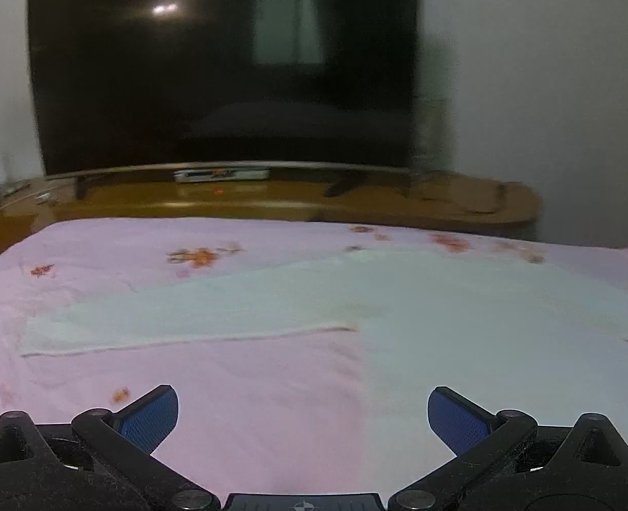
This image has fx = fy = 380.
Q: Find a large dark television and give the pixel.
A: (223, 66)
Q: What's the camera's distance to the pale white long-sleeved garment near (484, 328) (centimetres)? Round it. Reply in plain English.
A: Maybe 41cm.
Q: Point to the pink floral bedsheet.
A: (202, 394)
